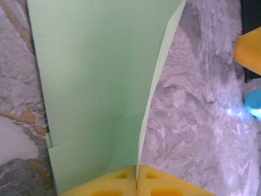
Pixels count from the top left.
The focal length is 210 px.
Measured against the claw, the paper plane @ (92, 76) lies left.
Per the wrist feed, pointing the jaws at the paper plane @ (92, 76) needs a move up.
The fingertips would draw level with the paper plane @ (92, 76) after a forward move of 0.021 metres.
